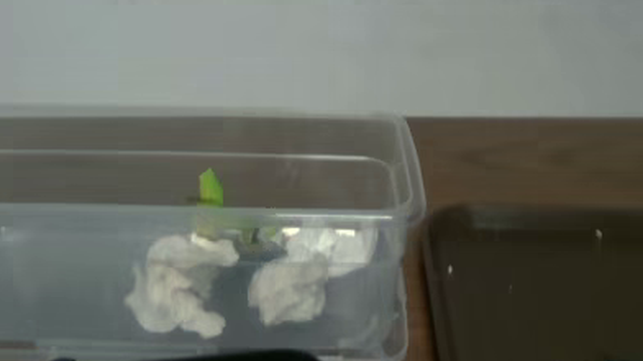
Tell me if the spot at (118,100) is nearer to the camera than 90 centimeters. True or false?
true

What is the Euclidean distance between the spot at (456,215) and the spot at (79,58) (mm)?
about 427 millimeters

